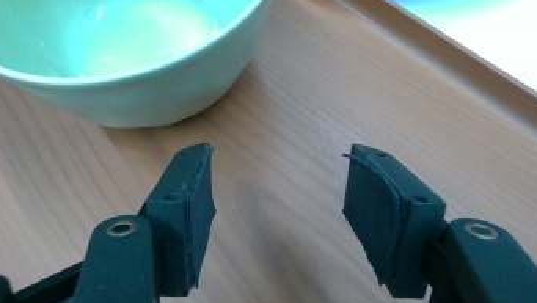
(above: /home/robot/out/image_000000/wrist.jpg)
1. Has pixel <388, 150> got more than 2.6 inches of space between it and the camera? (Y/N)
Y
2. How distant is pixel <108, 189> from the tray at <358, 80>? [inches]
Approximately 5.1 inches
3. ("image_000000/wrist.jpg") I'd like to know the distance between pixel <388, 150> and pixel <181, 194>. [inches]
Approximately 4.4 inches
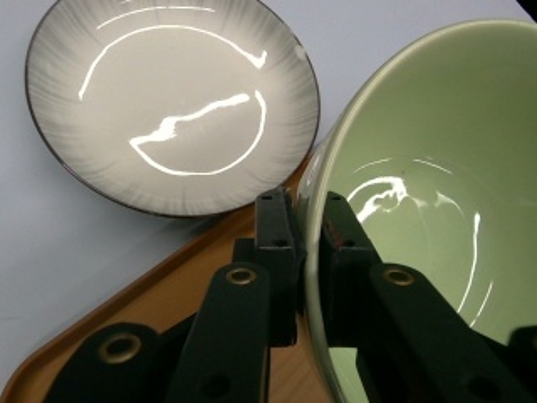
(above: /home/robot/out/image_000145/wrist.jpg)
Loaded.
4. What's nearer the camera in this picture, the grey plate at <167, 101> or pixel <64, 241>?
Pixel <64, 241>
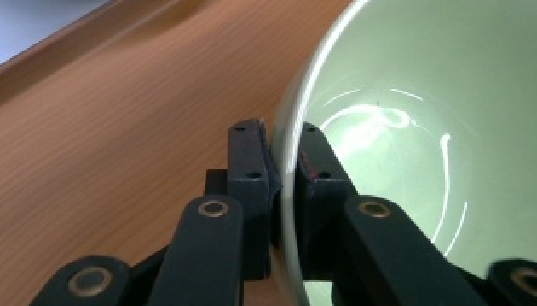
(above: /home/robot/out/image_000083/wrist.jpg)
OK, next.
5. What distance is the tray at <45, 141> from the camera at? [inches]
Approximately 5.1 inches
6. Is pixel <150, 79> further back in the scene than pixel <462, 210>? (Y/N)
N
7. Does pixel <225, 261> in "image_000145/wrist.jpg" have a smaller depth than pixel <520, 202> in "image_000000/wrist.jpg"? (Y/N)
N
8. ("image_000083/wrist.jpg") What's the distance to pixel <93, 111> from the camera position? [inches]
Approximately 5.4 inches
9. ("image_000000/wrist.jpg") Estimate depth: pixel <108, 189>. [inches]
Approximately 5.9 inches
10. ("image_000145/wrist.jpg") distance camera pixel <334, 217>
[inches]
Approximately 3.6 inches
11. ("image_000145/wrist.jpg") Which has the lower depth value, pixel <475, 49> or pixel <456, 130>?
Pixel <475, 49>
